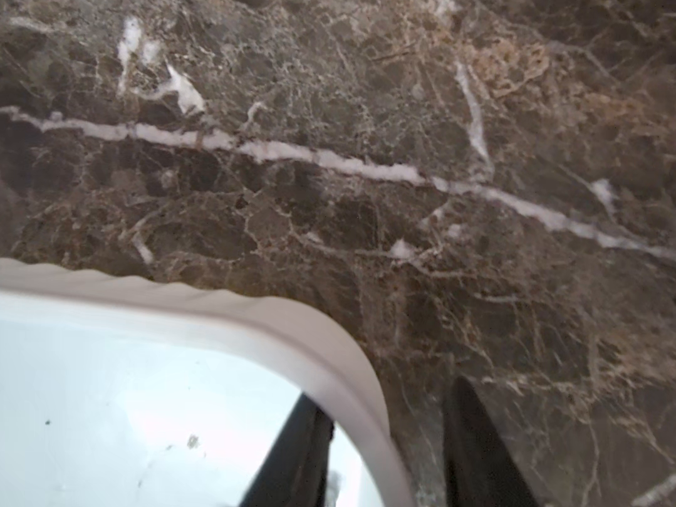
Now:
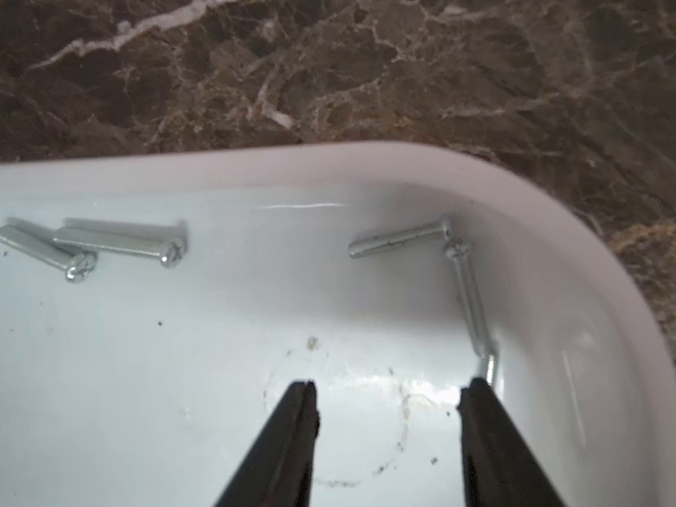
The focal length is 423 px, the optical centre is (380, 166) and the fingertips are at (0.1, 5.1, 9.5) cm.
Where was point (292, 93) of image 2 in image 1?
[162, 237]
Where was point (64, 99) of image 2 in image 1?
out of view
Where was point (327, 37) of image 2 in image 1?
[209, 207]
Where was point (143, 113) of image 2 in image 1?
[39, 191]
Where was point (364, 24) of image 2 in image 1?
[241, 212]
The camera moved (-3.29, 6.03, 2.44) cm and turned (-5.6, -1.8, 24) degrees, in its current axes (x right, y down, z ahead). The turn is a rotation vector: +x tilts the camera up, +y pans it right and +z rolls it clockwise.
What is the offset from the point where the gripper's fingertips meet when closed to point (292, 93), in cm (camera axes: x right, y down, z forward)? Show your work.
Same point in image 1: (162, 237)
Lens distortion: small
Corrected for the turn = (162, 237) rotated by (5.6, 1.8, -24) degrees = (220, 272)
Disparity in y = 272 - 93 = 179 px
Pixels from centre = 272 - 166 = 106 px
Depth = (focal length × move down - pixels from centre × move ahead) / disparity = (423 × 6.03 - 106 × 2.44) / 179 = (2550.69 - 258.64) / 179 = 2292.05 / 179 = 12.8 cm
Right of the camera = (x - centre x) × depth / focal length = (292 - 380) × 12.8 / 423 = -2.7 cm
Down from the camera = (y - centre y) × depth / focal length = (93 - 166) × 12.8 / 423 = -2.2 cm
From the fingertips = (right, down, depth) - fingertips = (-2.7, -2.2, 12.8) - (0.1, 5.1, 9.5) = (-2.8, -7.3, 3.3) cm
Would closing now pinch that exact spot? no
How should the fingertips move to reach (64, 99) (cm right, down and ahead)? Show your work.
Same point in image 1: out of view, so can't triangulate
Depth by eye ≈ 14.3 cm
Right of the camera ≈ -10.7 cm
Down from the camera ≈ -2.1 cm
From the fingertips = (right, down, depth) - fingertips = (-10.7, -2.1, 14.3) - (0.1, 5.1, 9.5) = (-10.8, -7.2, 4.8) cm
Would closing now pinch that exact spot? no
